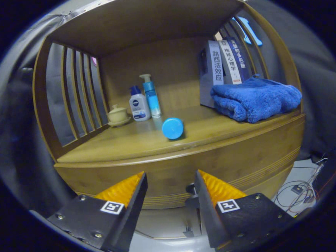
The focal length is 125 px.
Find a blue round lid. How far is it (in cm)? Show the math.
Location: (173, 127)
Edges: (162, 129), (183, 129)
Size in pixels = 183 − 162 = 21 px
True size ≈ 3.2 cm
Distance = focal length × true size / size in pixels = 125 × 3.2 / 21 = 19.0 cm
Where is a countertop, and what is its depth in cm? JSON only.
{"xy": [138, 140], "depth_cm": 22.3}
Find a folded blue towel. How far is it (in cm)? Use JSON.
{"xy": [255, 99], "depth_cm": 16.3}
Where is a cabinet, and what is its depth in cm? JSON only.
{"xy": [250, 155], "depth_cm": 15.5}
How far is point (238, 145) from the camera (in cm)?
15.0
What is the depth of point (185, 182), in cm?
15.4
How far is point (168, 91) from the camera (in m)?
0.490
